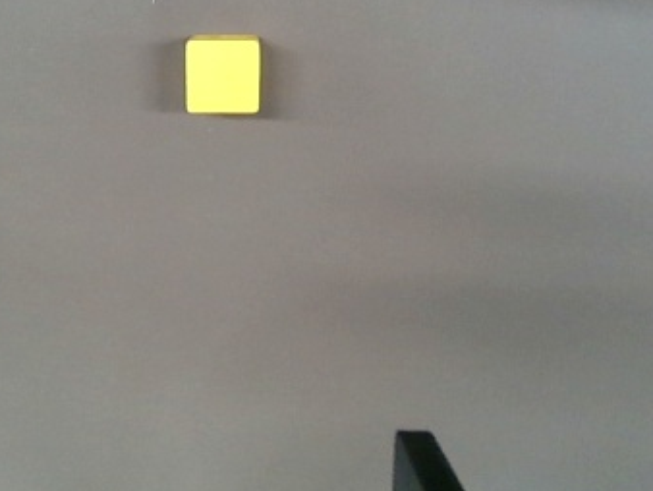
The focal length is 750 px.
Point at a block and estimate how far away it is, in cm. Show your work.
Location: (223, 62)
Opposite edges: (223, 35), (223, 113)
Span in the image = 113 - 35 = 78 px
Physical span ≈ 5.1 cm
Depth = focal length * physical span / span in the image = 750 * 5.1 / 78 = 49.0 cm
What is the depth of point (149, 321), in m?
0.604
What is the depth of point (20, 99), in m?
0.561
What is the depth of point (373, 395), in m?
0.615
